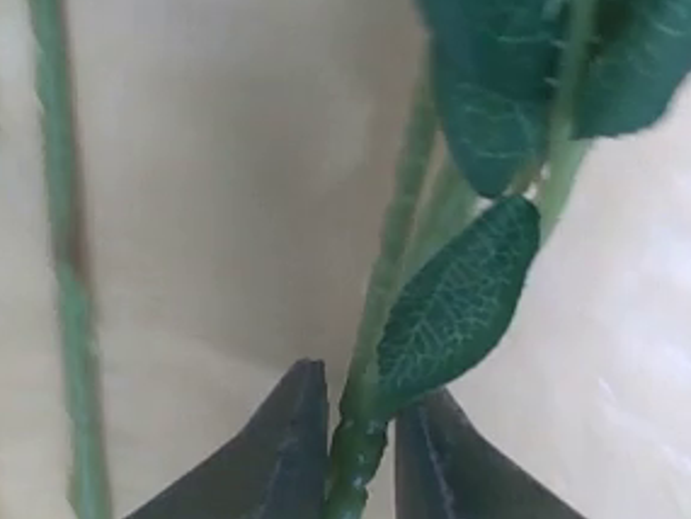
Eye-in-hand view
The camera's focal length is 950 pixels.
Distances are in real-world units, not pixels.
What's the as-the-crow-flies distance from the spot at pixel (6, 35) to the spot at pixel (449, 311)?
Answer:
7.7 centimetres
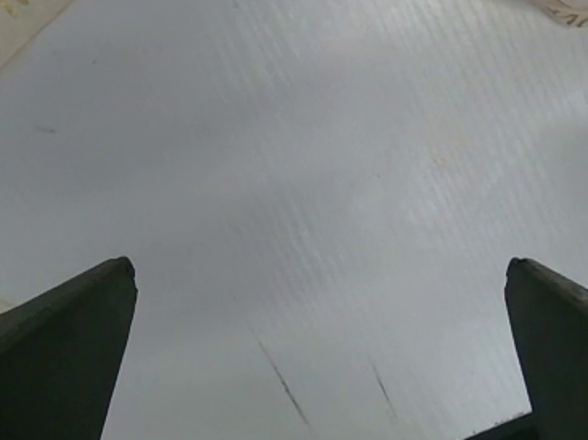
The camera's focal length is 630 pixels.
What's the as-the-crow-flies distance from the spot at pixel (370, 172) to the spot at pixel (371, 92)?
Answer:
3.4 centimetres
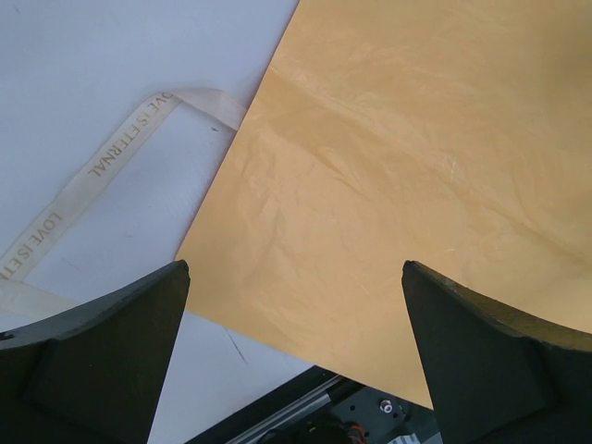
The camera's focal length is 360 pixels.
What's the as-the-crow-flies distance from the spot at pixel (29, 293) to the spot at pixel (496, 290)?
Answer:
49.4 centimetres
